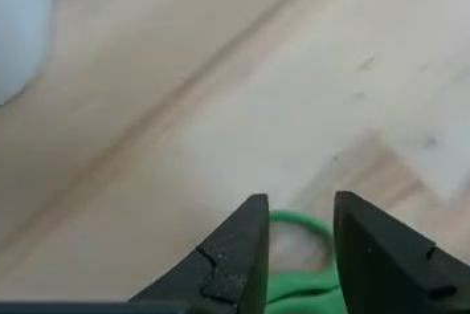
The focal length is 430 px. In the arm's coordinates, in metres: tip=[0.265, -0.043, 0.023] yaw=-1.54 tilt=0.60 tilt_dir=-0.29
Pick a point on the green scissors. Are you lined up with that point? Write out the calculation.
Green scissors: at (303, 292)
Where the gripper would land if it went straight down: (267, 215)
Offset right in the picture ~ 0.011 m
Offset up in the picture ~ -0.025 m
Picture right, in the arm's axes = (cos(yaw), sin(yaw)) = (cos(-1.54), sin(-1.54)) = (0.031, -1.000)
Picture up, in the arm's axes = (-sin(yaw), cos(yaw)) = (1.000, 0.031)
Move = offset right * picture right + offset up * picture up = 0.011 * (0.031, -1.000) + (-0.025) * (1.000, 0.031) = (-0.025, -0.012) m
Target = tip + move = (0.265, -0.043) + (-0.025, -0.012) = (0.240, -0.055) m
Length of the move = sqrt((-0.025)**2 + (-0.012)**2) = 0.028 m
Lined up (within 0.02 m)? 0.028 >= 0.02, so no
